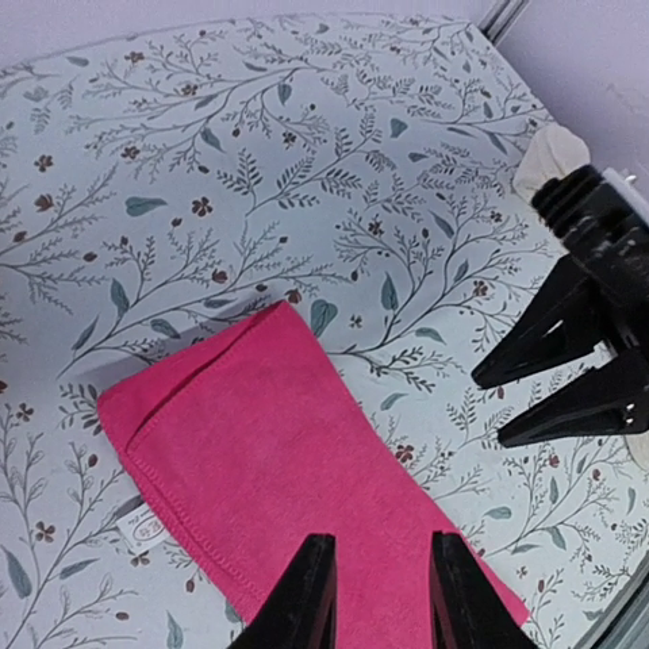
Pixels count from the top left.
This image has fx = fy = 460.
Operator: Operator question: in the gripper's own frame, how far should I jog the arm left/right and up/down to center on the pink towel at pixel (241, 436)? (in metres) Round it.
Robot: 0.09 to the left, 0.09 down
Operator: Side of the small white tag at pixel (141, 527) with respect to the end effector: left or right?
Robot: left
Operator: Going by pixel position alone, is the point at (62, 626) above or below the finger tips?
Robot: below
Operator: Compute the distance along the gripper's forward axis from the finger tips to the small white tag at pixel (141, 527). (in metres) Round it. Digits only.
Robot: 0.09
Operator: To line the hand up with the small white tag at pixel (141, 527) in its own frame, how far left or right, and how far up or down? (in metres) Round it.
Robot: 0.14 to the left, 0.13 down
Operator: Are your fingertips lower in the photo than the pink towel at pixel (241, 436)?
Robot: yes
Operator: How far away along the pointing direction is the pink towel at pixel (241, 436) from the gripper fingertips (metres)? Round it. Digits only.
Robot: 0.15
